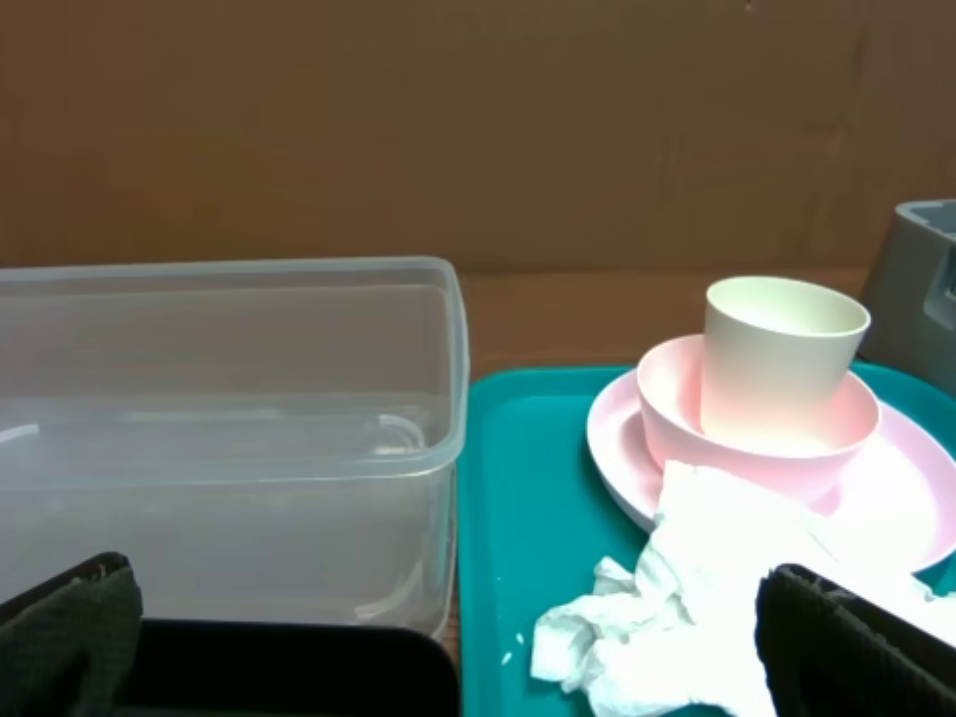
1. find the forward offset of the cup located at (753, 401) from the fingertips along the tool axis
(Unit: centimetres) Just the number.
22
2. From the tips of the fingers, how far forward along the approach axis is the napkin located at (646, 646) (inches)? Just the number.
4
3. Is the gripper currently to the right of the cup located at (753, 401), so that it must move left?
No
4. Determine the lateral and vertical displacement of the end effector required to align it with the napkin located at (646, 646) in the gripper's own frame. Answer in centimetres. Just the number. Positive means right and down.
7, 13
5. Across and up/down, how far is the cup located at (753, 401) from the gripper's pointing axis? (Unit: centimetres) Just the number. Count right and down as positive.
16, 9
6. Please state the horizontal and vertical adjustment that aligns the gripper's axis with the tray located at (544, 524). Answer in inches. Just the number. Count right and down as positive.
2, 6
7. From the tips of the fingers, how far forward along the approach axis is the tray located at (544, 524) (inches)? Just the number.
7
